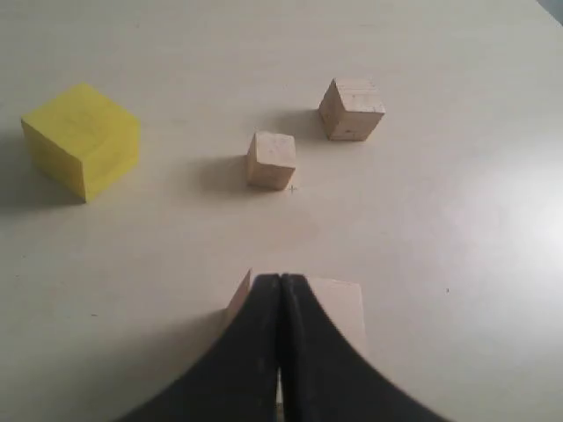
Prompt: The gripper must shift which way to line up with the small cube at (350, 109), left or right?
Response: right

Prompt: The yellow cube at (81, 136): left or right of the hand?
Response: left

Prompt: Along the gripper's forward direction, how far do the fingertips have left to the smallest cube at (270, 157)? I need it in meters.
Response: 0.269

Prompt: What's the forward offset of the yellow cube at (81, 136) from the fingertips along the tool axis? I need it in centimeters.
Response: 22.0

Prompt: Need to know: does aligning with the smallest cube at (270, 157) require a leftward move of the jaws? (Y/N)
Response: Y

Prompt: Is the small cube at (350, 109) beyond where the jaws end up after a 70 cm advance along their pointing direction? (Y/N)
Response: N

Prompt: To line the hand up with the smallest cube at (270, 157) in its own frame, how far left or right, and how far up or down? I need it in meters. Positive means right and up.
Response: [-0.010, -0.035]

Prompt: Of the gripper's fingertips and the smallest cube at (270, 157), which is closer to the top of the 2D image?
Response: the smallest cube at (270, 157)

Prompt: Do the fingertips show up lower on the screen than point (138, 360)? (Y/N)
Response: N

